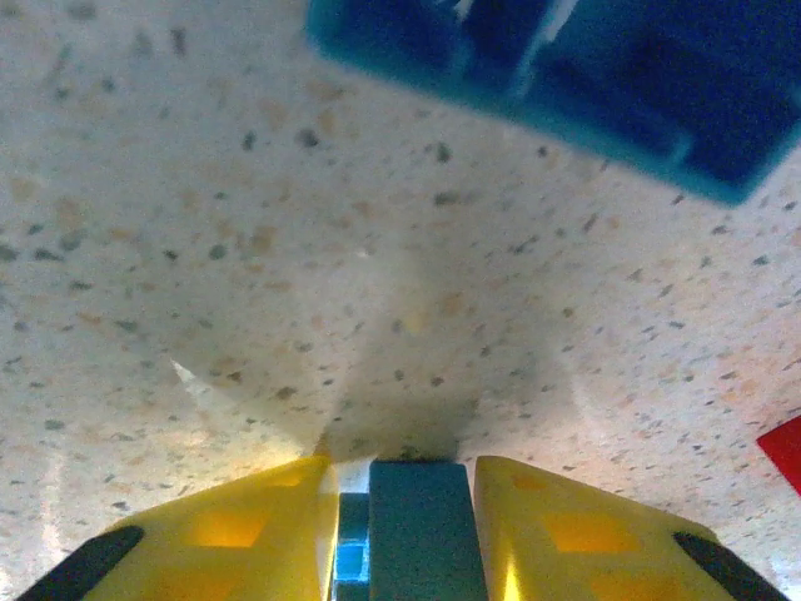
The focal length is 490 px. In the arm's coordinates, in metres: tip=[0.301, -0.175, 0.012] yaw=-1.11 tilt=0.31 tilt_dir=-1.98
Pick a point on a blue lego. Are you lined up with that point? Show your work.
Blue lego: at (419, 532)
Going straight down, the gripper lands at: (407, 478)
Offset right in the image: about 0.000 m
Offset up in the image: about 0.004 m
Image right, in the arm's axes = (cos(yaw), sin(yaw)) = (cos(-1.11), sin(-1.11)) = (0.445, -0.896)
Image up, in the arm's axes = (-sin(yaw), cos(yaw)) = (0.896, 0.445)
Move = offset right * image right + offset up * image up = 0.000 * (0.445, -0.896) + 0.004 * (0.896, 0.445) = (0.004, 0.002) m
Goal = tip + move = (0.301, -0.175) + (0.004, 0.002) = (0.305, -0.173) m
Length of the move = sqrt(0.004^2 + 0.002^2) = 0.004 m
Lined up (within 0.02 m)? 0.004 < 0.02, so yes
